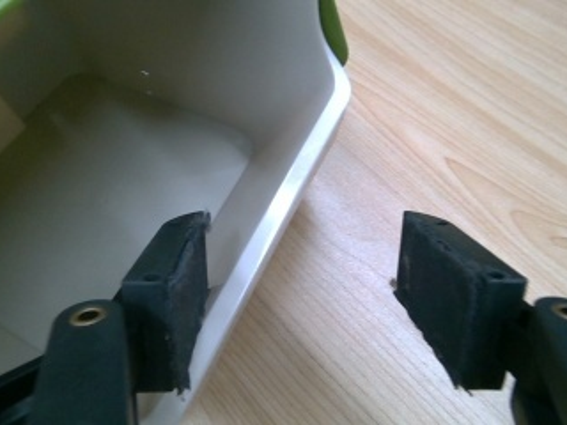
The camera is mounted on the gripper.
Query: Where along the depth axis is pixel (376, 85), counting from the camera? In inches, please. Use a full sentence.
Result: The camera sees pixel (376, 85) at a depth of 8.6 in.
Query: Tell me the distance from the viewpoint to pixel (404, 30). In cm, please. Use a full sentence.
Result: Measured from the camera, pixel (404, 30) is 24.0 cm away.
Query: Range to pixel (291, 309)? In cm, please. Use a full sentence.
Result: Pixel (291, 309) is at a depth of 16.0 cm.
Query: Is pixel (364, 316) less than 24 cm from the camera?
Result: Yes.
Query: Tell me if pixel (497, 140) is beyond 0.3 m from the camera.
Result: No.
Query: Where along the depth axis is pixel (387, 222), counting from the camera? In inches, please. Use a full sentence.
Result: The range from the camera to pixel (387, 222) is 7.1 in.
